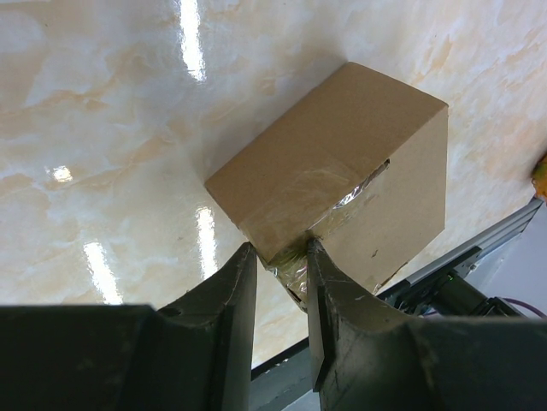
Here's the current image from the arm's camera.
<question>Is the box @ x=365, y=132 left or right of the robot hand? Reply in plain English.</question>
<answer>Confirmed: right.</answer>
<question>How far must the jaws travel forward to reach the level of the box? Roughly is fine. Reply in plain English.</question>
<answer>Something like 4cm.</answer>
